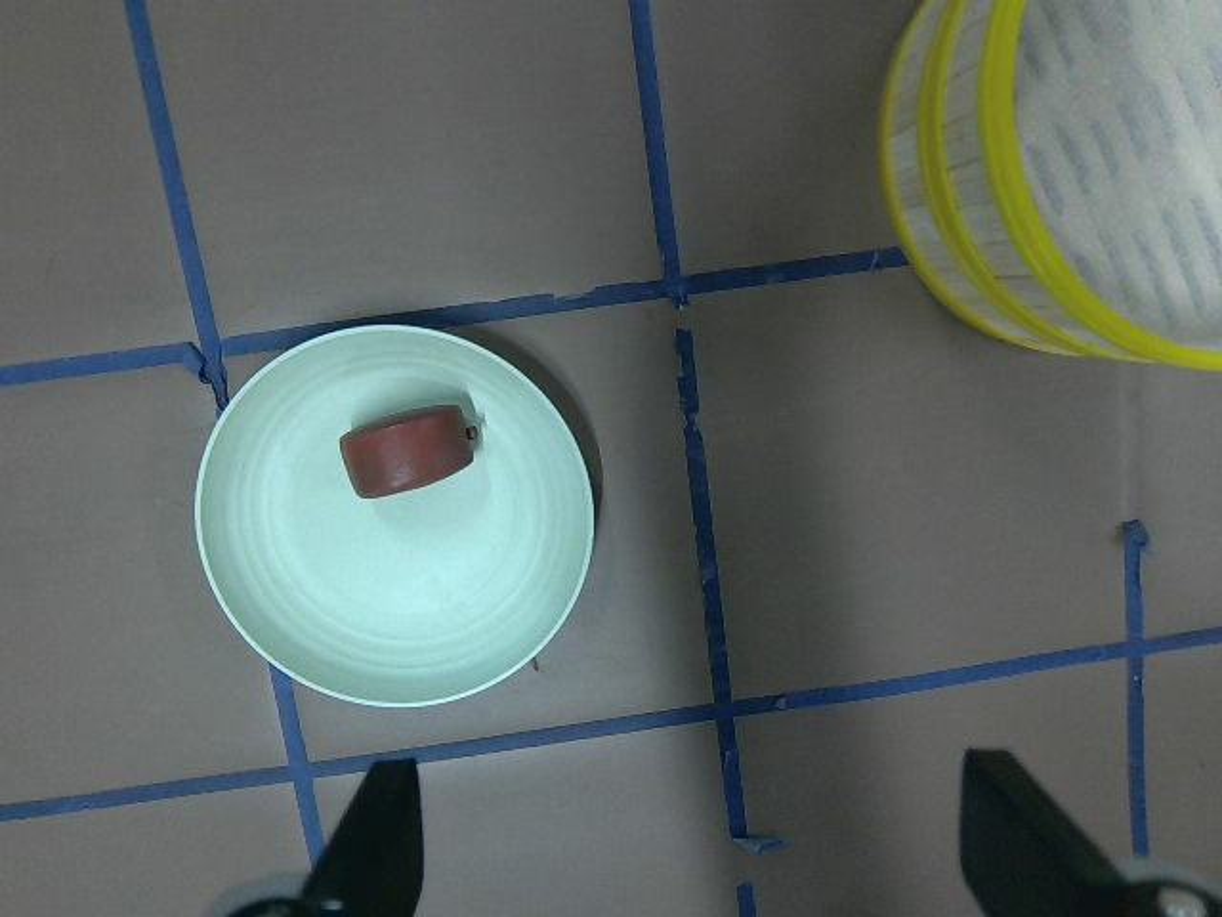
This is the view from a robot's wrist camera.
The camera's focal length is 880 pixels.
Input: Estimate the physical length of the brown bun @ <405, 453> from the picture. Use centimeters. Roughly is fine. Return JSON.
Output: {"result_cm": 7}
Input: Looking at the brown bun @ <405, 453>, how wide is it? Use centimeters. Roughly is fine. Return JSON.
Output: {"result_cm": 4}
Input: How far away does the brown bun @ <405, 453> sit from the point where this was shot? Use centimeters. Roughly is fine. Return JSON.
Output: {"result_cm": 42}
